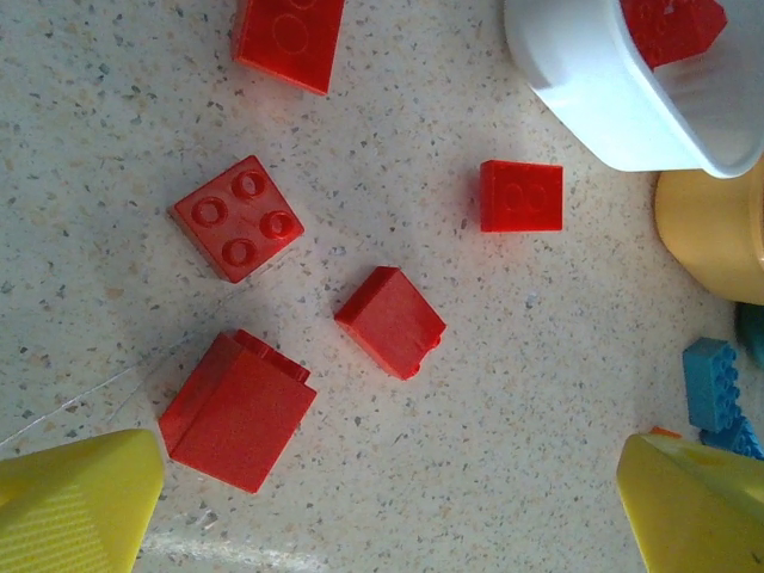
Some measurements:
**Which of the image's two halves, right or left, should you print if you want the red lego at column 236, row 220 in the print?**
left

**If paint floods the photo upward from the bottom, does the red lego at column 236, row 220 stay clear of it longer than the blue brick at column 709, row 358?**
yes

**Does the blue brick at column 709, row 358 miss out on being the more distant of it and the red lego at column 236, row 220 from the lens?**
no

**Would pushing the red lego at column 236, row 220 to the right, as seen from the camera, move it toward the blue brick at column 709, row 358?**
yes

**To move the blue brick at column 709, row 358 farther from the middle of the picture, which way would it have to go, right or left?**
right

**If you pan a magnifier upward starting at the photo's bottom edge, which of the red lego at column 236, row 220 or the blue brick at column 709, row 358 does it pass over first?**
the blue brick

